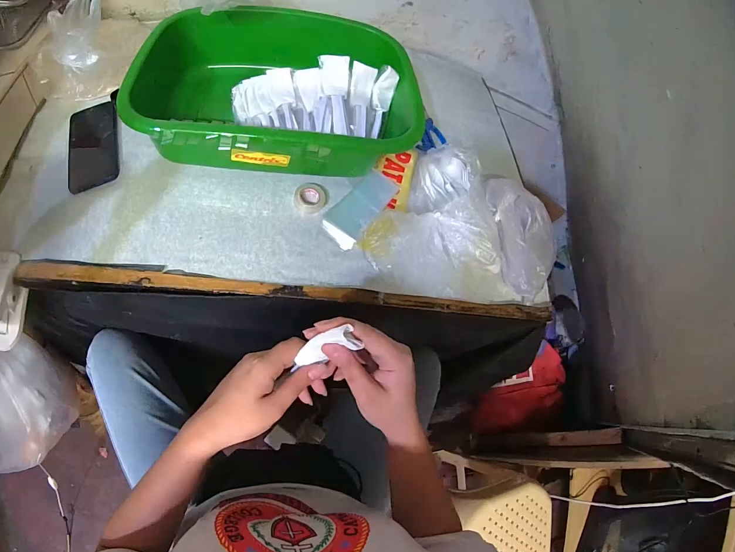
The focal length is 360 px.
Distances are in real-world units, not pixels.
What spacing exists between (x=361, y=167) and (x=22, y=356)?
628 millimetres

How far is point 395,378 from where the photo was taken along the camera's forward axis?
12.39 inches

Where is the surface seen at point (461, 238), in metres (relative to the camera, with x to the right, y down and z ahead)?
(0.132, -0.053, 0.493)

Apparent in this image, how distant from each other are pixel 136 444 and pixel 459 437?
1117mm

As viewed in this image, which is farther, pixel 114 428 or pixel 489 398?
pixel 489 398

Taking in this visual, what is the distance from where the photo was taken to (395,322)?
620 millimetres

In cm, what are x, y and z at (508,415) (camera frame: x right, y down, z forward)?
(53.2, 48.6, 117.4)

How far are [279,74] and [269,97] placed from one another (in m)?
0.040

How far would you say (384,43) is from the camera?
49.0 cm

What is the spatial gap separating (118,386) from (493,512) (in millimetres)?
709

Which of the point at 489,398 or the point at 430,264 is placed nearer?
the point at 430,264

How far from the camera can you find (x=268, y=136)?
354 millimetres

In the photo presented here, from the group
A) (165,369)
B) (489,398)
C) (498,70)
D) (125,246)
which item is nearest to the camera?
(125,246)

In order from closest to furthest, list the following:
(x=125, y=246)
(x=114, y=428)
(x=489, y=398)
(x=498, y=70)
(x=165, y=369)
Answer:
1. (x=125, y=246)
2. (x=114, y=428)
3. (x=165, y=369)
4. (x=498, y=70)
5. (x=489, y=398)

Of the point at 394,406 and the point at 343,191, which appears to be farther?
the point at 343,191

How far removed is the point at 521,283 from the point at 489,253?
0.072 meters

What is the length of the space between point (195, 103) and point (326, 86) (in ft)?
0.707

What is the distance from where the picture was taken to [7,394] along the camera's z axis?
309 millimetres

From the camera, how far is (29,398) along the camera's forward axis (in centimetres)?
36.2

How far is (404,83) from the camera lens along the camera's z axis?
1.563ft

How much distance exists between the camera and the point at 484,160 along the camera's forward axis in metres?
0.648

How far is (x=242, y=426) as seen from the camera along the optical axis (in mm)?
278

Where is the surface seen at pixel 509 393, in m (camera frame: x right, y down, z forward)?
(0.510, 0.392, 1.145)
